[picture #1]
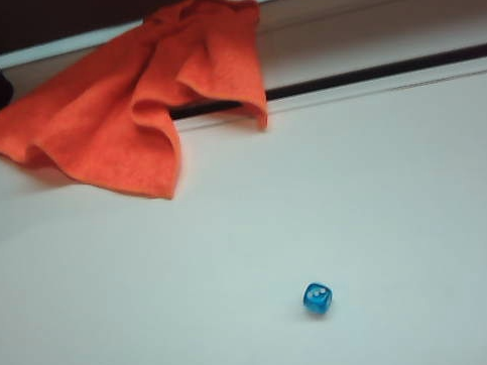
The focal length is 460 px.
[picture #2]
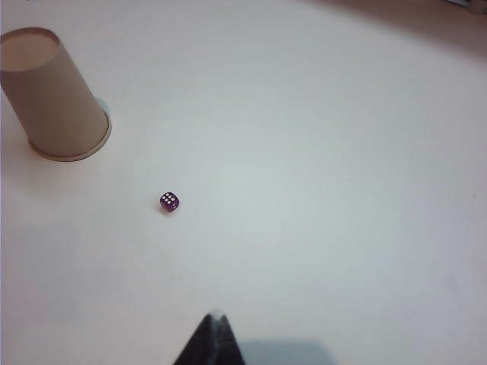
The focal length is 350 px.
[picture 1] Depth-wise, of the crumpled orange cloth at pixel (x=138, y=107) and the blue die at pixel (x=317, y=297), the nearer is the blue die.
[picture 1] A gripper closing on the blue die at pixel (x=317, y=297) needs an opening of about 1.4 cm.
